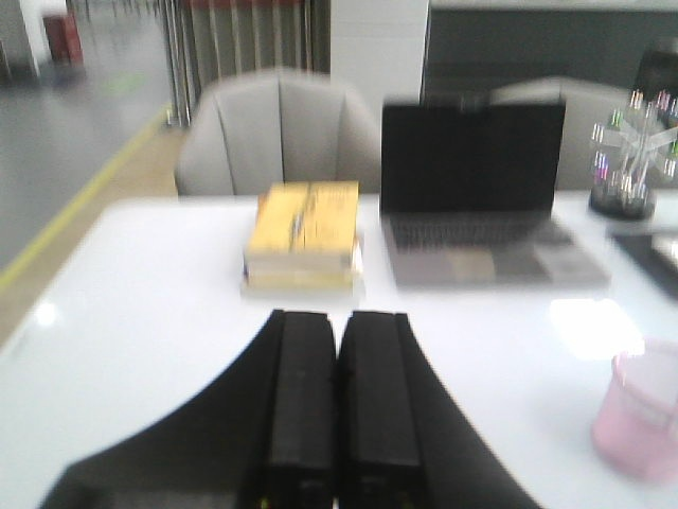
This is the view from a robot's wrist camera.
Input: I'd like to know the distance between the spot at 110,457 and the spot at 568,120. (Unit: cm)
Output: About 126.1 cm.
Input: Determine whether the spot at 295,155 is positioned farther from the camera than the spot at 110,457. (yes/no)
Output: Yes.
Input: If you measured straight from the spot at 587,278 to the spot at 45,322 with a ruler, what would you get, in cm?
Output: About 73.0 cm.
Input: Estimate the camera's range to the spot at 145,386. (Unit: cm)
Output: About 57.0 cm.
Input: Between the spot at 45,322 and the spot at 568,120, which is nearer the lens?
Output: The spot at 45,322.
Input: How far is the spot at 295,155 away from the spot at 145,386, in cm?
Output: About 79.0 cm.
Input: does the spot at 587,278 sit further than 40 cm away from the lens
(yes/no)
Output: Yes.
